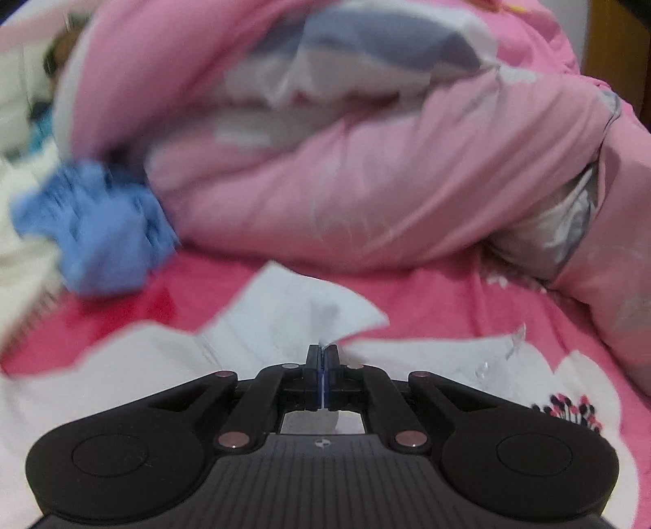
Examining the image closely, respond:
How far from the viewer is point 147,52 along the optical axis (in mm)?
169

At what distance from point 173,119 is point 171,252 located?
0.127 meters

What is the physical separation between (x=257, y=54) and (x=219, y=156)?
9.5 centimetres

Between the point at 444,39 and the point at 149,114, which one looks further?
the point at 149,114

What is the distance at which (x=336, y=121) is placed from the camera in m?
0.212

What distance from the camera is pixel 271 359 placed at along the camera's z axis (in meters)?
0.168

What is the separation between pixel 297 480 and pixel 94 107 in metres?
0.330

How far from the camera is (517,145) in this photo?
0.182 m

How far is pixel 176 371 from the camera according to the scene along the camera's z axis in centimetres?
14.9

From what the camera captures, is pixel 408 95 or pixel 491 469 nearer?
pixel 491 469

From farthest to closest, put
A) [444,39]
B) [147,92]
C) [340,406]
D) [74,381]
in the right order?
[147,92]
[444,39]
[74,381]
[340,406]

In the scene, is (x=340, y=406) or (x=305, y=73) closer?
(x=340, y=406)

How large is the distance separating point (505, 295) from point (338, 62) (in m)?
0.238

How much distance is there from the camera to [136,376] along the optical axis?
0.140 meters

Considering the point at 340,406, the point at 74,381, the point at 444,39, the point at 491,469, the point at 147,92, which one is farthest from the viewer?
the point at 147,92

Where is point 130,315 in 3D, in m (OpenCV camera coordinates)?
(-0.148, 0.029, 0.198)

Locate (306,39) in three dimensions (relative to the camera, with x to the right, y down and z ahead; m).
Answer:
(-0.013, -0.183, 0.180)

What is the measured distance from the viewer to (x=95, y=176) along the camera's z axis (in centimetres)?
21.3

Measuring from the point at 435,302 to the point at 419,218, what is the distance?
0.216ft

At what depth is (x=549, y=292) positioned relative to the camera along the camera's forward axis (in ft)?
0.782

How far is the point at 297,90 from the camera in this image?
218mm

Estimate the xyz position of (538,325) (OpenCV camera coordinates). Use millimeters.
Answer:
(181, 40, 207)

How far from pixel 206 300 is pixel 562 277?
0.331 m
